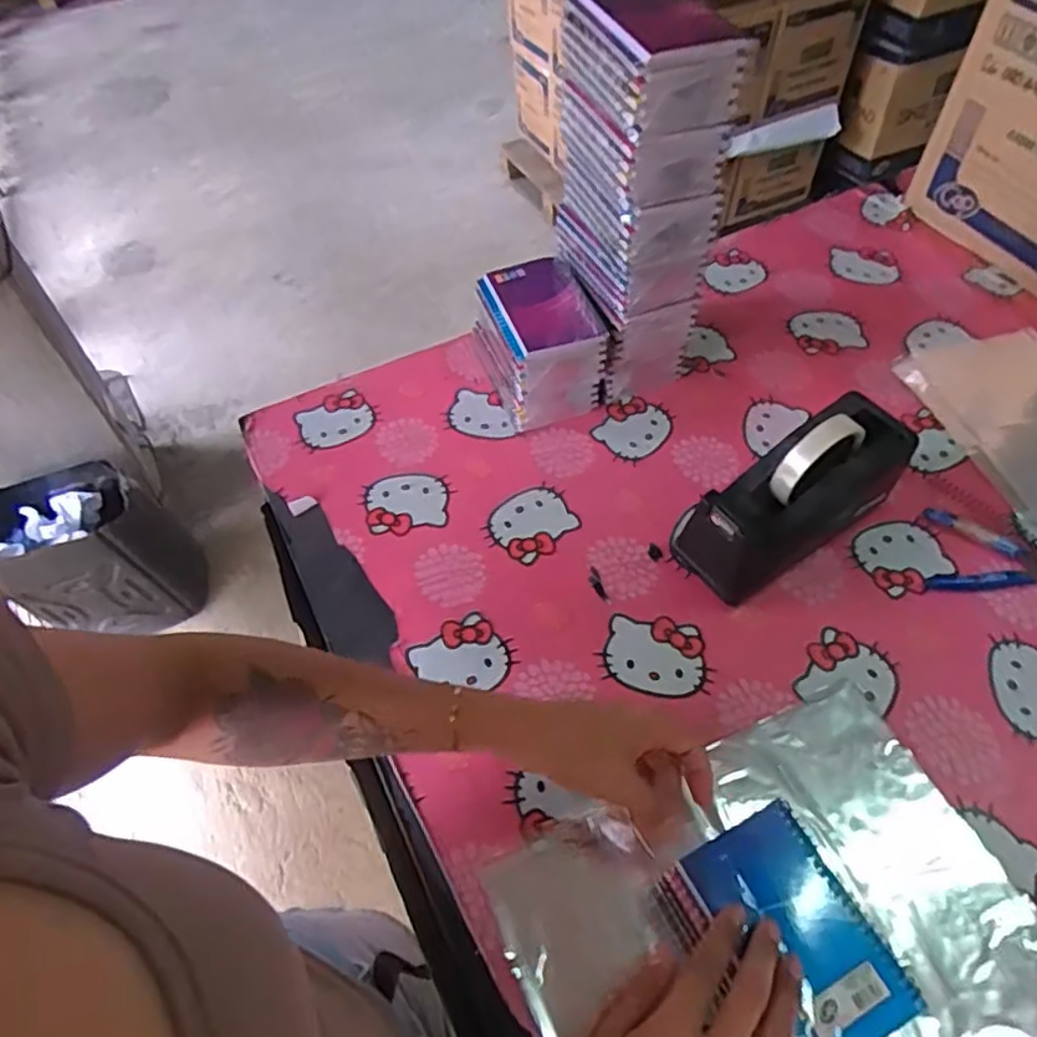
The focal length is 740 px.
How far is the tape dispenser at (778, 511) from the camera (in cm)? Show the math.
Endpoints: (692, 574), (901, 421)
Real size: about 22.2 cm
Size in pixels = sqrt((901 - 692)^2 + (574 - 421)^2) = 259 px
Distance = focal length * real size / size in pixels = 740 * 22.2 / 259 = 63.4 cm
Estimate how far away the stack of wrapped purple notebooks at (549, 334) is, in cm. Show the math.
Endpoints: (514, 264), (564, 420)
Real size: about 16.8 cm
Size in pixels = sqrt((564 - 514)^2 + (420 - 264)^2) = 164 px
Distance = focal length * real size / size in pixels = 740 * 16.8 / 164 = 75.8 cm
